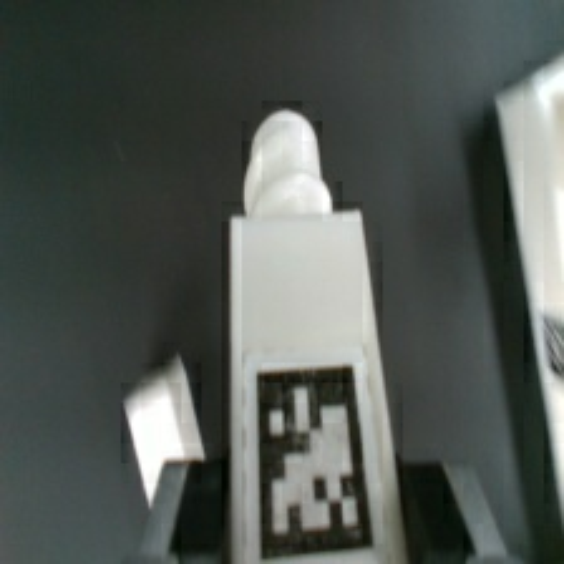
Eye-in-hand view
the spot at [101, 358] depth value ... 21.6 cm
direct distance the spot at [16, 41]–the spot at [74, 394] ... 10.7 cm
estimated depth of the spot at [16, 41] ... 20.3 cm
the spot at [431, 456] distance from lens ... 22.9 cm
